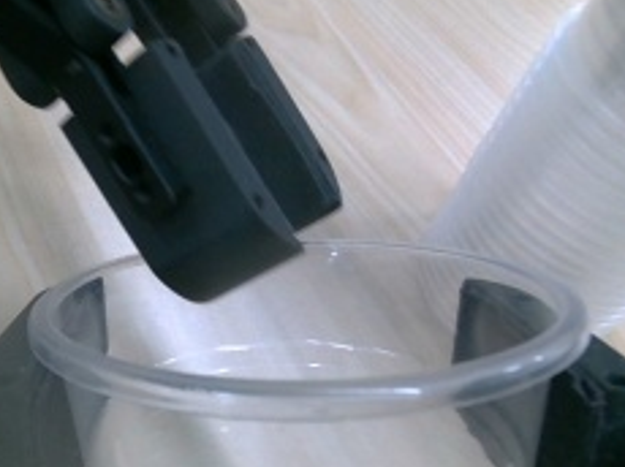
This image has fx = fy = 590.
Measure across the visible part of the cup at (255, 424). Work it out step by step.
Real size ≈ 5.7 cm
Edge pixels: (77, 424), (539, 424)
Size in pixels = 539 - 77 = 462 px
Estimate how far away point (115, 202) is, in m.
0.099
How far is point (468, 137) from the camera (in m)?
0.269
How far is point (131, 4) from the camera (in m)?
0.124
